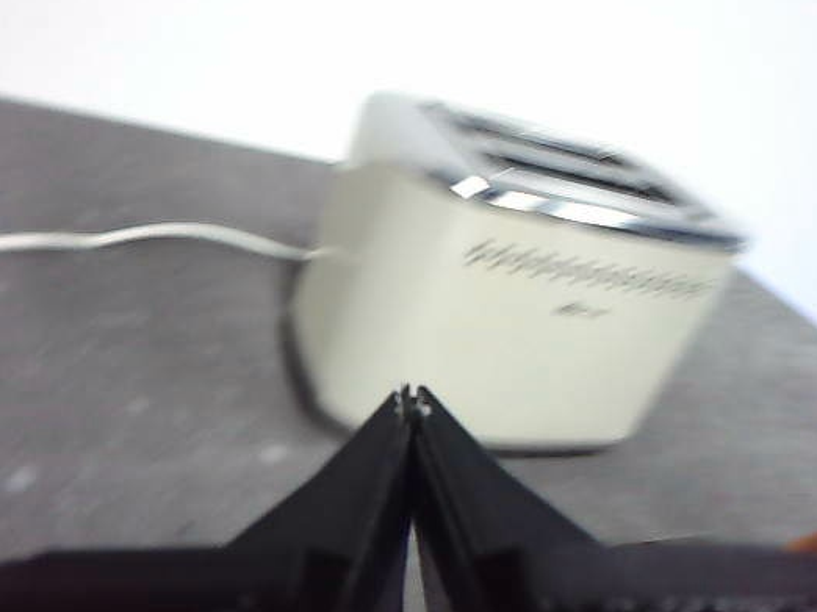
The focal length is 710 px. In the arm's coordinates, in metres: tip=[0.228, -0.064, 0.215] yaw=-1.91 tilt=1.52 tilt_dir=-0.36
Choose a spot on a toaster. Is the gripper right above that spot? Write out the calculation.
Toaster: at (504, 265)
Where the gripper would land: below the image
Error right in the image ~ 0.069 m
Error up in the image ~ 0.229 m
Image right, in the arm's axes = (cos(yaw), sin(yaw)) = (cos(-1.91), sin(-1.91)) = (-0.333, -0.943)
Image up, in the arm's axes = (-sin(yaw), cos(yaw)) = (0.943, -0.333)
Move = error right * image right + error up * image up = 0.069 * (-0.333, -0.943) + 0.229 * (0.943, -0.333) = (0.193, -0.141) m
Goal = tip + move = (0.228, -0.064) + (0.193, -0.141) = (0.421, -0.205) m
Distance to move = sqrt(0.193**2 + (-0.141)**2) = 0.239 m
Lined up (within 0.02 m)? 0.239 >= 0.02, so no
